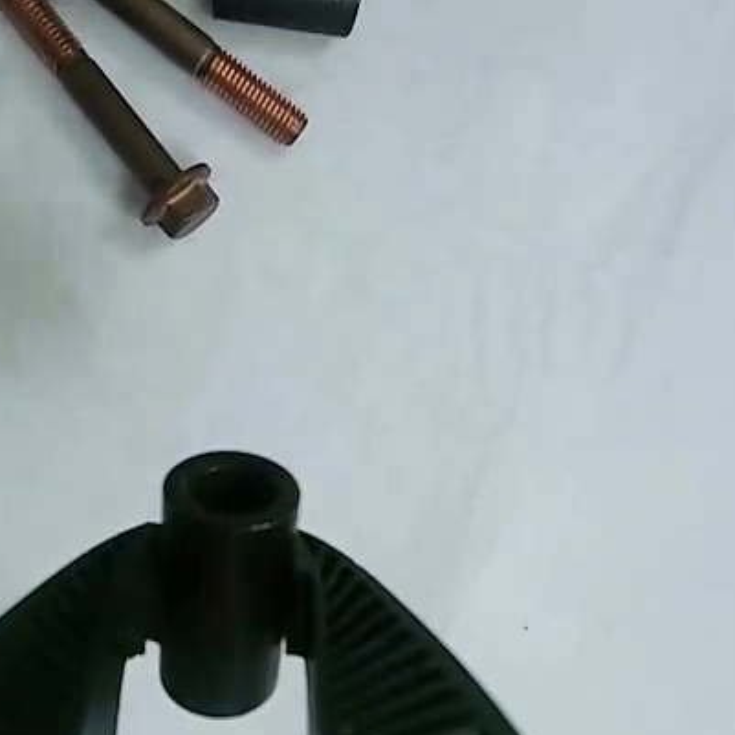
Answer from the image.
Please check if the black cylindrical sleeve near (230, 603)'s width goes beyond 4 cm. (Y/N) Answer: N
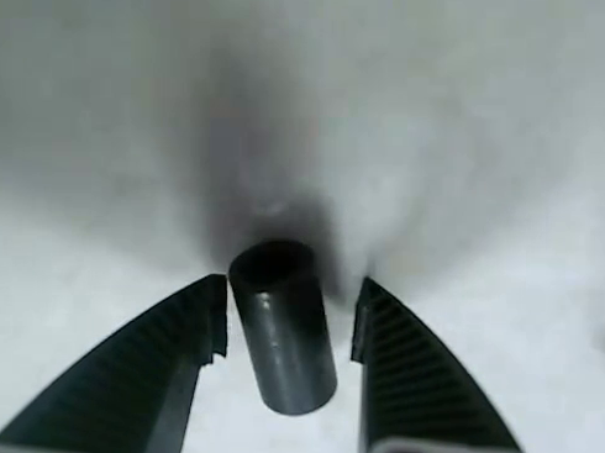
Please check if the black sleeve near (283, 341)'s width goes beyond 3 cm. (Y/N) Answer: N
